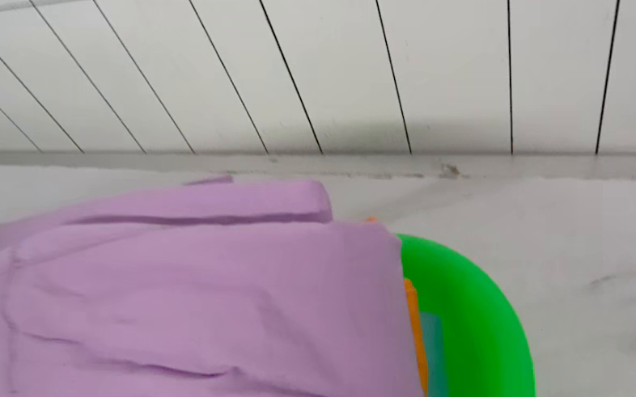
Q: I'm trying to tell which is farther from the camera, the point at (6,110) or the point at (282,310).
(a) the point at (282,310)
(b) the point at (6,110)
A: (b)
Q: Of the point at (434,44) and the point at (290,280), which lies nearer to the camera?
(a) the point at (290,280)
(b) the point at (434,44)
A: (a)
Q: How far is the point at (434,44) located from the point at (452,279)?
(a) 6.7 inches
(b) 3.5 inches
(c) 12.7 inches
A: (a)
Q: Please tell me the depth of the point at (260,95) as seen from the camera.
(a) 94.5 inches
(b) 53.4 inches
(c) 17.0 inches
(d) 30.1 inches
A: (c)
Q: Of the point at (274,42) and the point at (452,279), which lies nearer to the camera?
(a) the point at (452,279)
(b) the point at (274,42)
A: (a)
